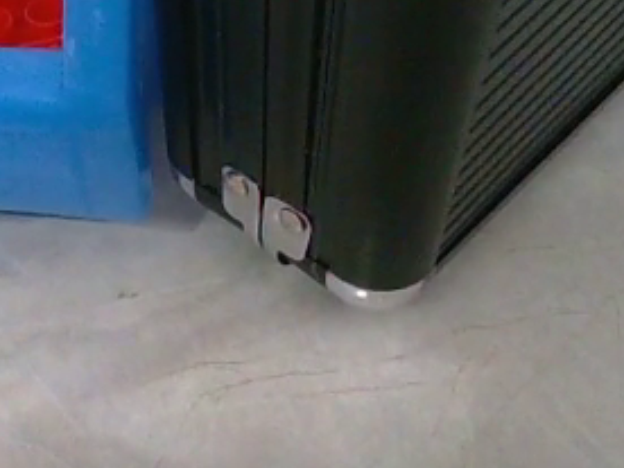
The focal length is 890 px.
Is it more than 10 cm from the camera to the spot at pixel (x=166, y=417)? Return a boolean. true
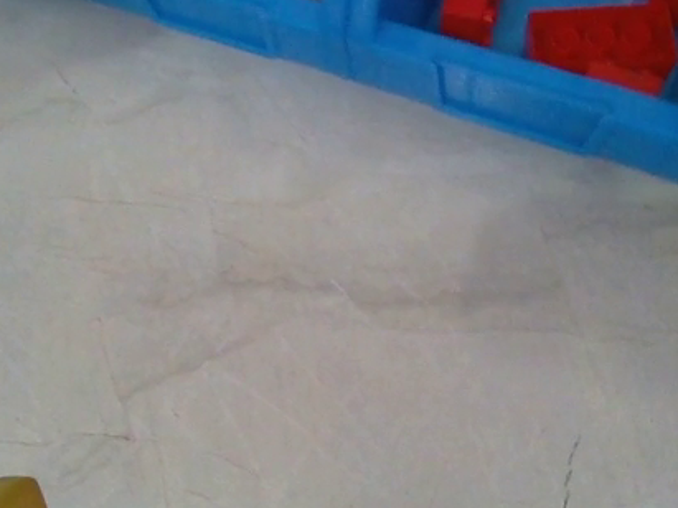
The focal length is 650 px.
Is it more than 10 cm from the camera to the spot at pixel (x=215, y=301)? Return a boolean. true
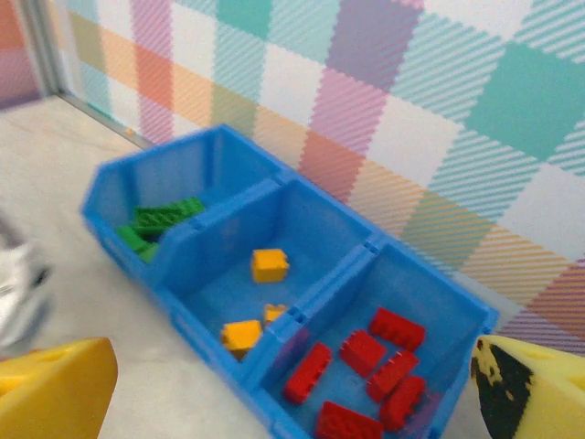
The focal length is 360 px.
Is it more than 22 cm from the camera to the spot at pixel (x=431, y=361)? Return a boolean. true
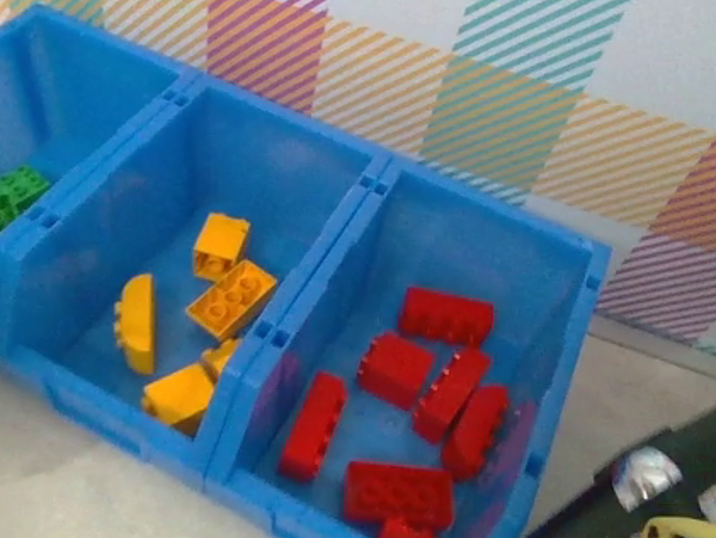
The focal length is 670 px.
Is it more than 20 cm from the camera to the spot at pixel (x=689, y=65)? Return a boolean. true
